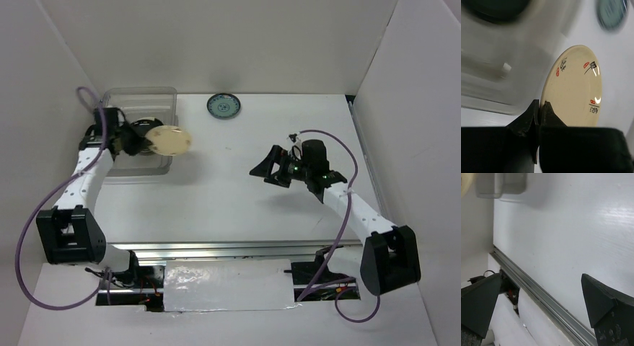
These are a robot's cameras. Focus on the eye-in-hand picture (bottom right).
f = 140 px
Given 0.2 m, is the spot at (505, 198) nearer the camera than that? no
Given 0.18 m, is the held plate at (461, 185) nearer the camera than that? no
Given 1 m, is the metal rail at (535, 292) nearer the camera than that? yes
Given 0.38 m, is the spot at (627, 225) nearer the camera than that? yes
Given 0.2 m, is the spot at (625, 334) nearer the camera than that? yes
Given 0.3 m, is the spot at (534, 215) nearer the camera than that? no
